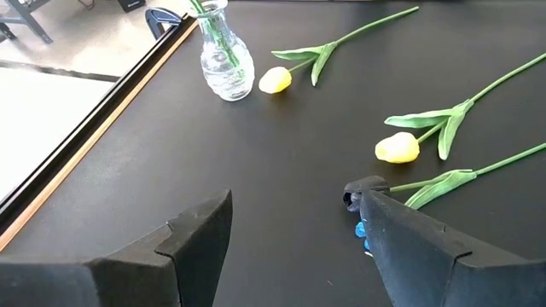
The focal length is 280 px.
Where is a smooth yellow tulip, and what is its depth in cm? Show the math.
Position in the image: (397, 149)
Endpoints: (375, 147), (419, 147)
Apparent size = 419 - 375 = 44 px
Physical size ~ 4.4 cm
Depth = focal length * physical size / apparent size = 280 * 4.4 / 44 = 28.0 cm
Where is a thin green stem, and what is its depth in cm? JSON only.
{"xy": [482, 170], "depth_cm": 28.2}
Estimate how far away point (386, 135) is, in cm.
33.2
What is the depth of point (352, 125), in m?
0.351
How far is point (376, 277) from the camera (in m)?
0.242
